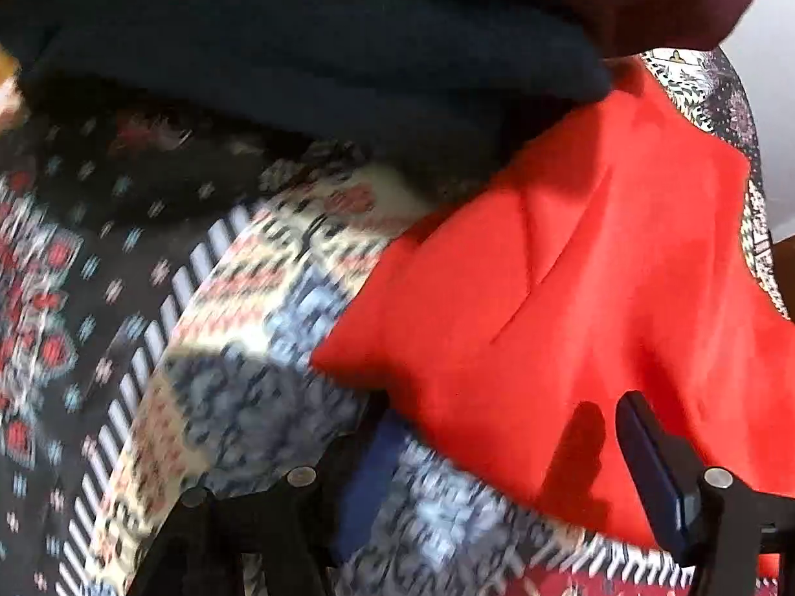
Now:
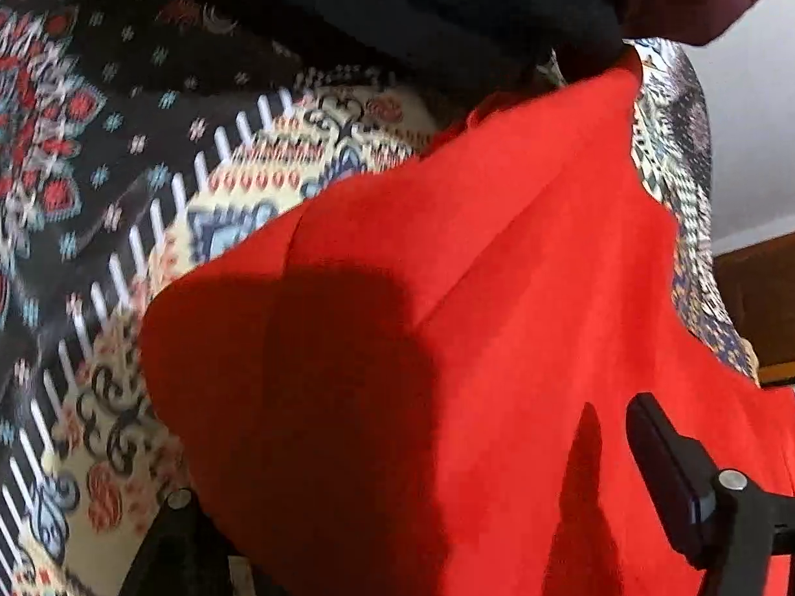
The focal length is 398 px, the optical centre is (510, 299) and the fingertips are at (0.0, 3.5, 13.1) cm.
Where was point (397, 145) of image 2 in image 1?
[368, 242]
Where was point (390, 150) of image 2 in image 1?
[359, 251]
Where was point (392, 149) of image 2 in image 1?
[362, 250]
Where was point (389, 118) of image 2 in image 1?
[358, 209]
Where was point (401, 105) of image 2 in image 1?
[372, 188]
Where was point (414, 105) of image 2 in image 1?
[388, 182]
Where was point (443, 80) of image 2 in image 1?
[422, 153]
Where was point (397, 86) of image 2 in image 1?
[367, 164]
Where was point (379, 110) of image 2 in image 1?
[345, 203]
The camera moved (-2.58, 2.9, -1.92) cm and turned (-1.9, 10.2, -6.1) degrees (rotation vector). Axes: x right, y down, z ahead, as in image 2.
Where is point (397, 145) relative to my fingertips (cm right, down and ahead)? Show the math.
Match in image 1: (368, 242)
Lens distortion: significant, but it mostly cancels in the depth
Without the rotation = (368, 242) rotated by (1.9, -10.2, 6.1) degrees = (289, 203)
Parallax in x = 289 - 397 = -108 px
Pixels from centre = 289 - 510 = -221 px
Depth = (focal length × move right - pixels from centre × move ahead) / parallax = (398 × (-2.58) - (-221) × (-1.92)) / (-108) = (-1026.84 - 424.32) / (-108) = -1451.16 / (-108) = 13.4 cm
Right of the camera ≈ -4.1 cm
Down from the camera ≈ -5.6 cm
From the fingertips = (right, down, depth) - fingertips = (-4.1, -5.6, 13.4) - (0.0, 3.5, 13.1) = (-4.1, -9.1, 0.3) cm
Between the fingers? no
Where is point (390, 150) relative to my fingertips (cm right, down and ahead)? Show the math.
Match in image 1: (359, 251)
Lens distortion: significant, but it mostly cancels in the depth
Without the rotation = (359, 251) rotated by (1.9, -10.2, 6.1) degrees = (278, 211)
Parallax in x = 278 - 390 = -112 px
Pixels from centre = 278 - 510 = -232 px
Depth = (focal length × move right - pixels from centre × move ahead) / parallax = (398 × (-2.58) - (-232) × (-1.92)) / (-112) = (-1026.84 - 445.44) / (-112) = -1472.28 / (-112) = 13.1 cm
Right of the camera ≈ -4.3 cm
Down from the camera ≈ -5.4 cm
From the fingertips = (right, down, depth) - fingertips = (-4.3, -5.4, 13.1) - (0.0, 3.5, 13.1) = (-4.3, -8.9, 0.0) cm
Between the fingers? no
